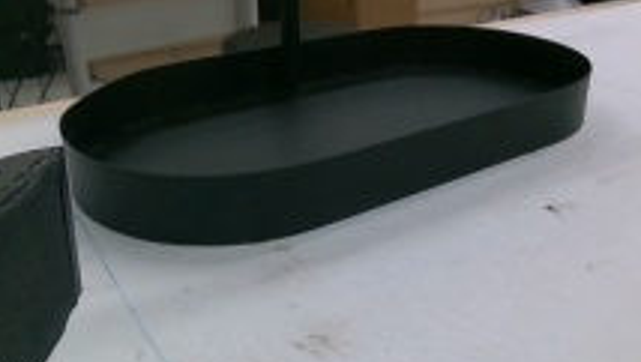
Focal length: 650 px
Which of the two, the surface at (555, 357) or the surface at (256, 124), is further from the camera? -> The surface at (256, 124).
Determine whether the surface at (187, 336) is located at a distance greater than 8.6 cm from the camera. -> Yes.
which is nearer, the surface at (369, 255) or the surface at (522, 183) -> The surface at (369, 255).
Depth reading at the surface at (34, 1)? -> 248.4 cm.
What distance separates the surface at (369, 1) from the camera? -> 232.5 cm.
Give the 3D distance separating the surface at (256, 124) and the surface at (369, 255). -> 14.3 cm.
